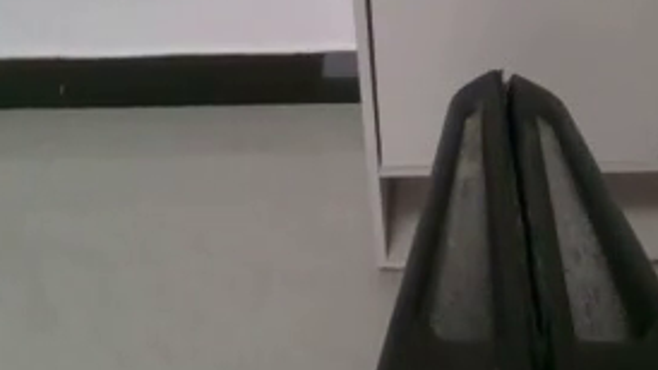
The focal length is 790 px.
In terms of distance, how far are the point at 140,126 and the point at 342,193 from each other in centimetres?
26.1

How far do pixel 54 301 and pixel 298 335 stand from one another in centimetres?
23.8

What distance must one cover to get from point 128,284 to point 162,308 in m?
0.048

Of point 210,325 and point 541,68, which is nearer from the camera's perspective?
point 541,68

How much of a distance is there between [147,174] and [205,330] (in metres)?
0.220

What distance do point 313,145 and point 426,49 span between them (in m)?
0.338

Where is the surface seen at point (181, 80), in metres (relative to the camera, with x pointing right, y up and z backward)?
(-0.169, 0.122, -0.936)

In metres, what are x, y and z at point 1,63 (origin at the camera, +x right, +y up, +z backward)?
(-0.367, 0.139, -0.936)

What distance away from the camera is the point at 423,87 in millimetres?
598

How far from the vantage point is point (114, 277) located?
31.46 inches

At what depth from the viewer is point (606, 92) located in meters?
0.594

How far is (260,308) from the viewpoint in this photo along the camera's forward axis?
757 mm

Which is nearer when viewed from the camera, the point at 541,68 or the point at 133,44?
the point at 541,68

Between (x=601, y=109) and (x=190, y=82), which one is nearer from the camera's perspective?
(x=601, y=109)

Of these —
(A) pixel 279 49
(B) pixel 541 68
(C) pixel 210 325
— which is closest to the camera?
(B) pixel 541 68

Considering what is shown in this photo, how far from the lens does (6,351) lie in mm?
756

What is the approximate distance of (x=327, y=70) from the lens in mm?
911

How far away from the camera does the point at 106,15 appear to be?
89.4 cm

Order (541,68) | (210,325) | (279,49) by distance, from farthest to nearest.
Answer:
(279,49), (210,325), (541,68)

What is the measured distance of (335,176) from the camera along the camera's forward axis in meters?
0.861

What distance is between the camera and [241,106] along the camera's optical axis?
3.109 ft

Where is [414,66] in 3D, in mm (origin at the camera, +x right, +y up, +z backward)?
(64, 89, -584)

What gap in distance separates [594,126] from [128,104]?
22.32 inches
